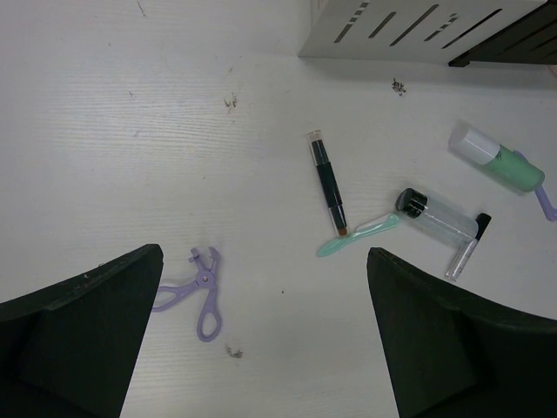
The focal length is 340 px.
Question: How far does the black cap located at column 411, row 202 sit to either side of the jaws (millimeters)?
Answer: 153 millimeters right

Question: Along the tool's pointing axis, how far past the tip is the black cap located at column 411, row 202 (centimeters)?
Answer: 16.4 centimeters

